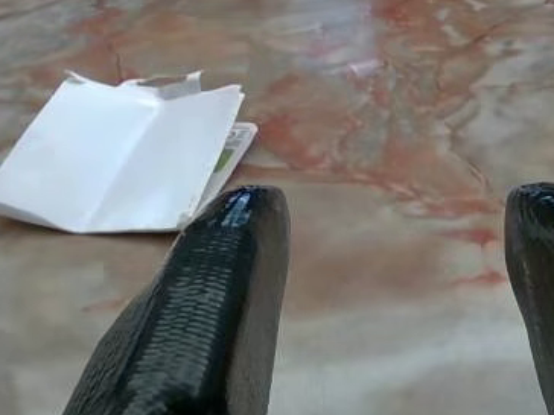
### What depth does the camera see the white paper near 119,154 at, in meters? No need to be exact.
Maybe 0.29 meters.

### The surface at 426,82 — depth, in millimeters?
It's 330 millimeters away.

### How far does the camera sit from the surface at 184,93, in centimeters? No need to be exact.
Roughly 32 centimeters from the viewpoint.

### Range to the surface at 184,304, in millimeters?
66 millimeters or so.

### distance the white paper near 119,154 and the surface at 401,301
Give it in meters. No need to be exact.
approx 0.15 meters

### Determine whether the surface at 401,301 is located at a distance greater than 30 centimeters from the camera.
no

